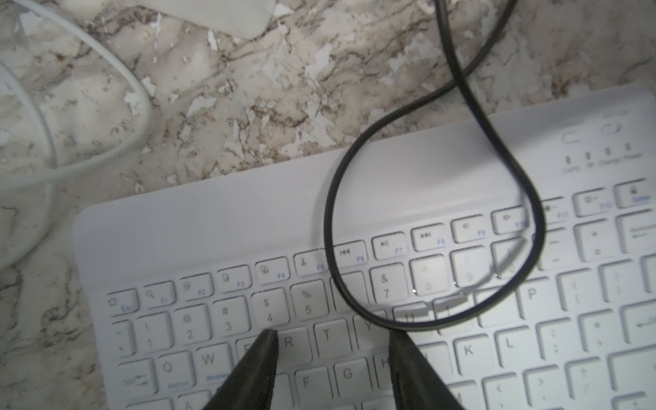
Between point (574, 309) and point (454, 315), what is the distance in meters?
0.05

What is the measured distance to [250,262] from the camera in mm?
92

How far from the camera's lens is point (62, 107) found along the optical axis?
9.6cm

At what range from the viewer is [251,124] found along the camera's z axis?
9.3cm

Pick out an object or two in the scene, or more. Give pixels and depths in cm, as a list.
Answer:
- keys (326, 336): 9.0 cm

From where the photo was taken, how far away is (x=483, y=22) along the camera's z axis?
8.8 centimetres

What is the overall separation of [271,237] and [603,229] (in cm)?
12.5

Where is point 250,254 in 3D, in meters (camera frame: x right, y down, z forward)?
(-0.032, 0.017, 0.092)

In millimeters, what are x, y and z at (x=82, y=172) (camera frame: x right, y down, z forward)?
(-105, -14, 97)

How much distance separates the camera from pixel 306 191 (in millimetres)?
92

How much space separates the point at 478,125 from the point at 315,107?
0.06 metres

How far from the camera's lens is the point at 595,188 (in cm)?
8.5

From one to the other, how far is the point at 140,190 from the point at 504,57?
6.08 inches

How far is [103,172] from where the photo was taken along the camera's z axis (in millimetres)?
97

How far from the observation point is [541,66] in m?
0.09
